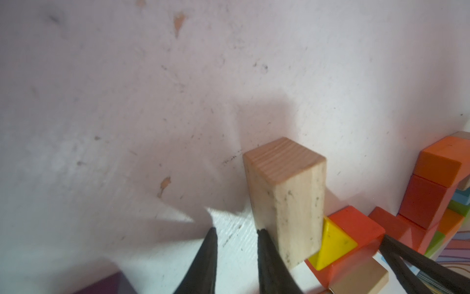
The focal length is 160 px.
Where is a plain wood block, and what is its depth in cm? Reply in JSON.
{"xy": [287, 203], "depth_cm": 7.1}
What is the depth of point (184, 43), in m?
0.06
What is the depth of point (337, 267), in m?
0.12
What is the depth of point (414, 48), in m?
0.11
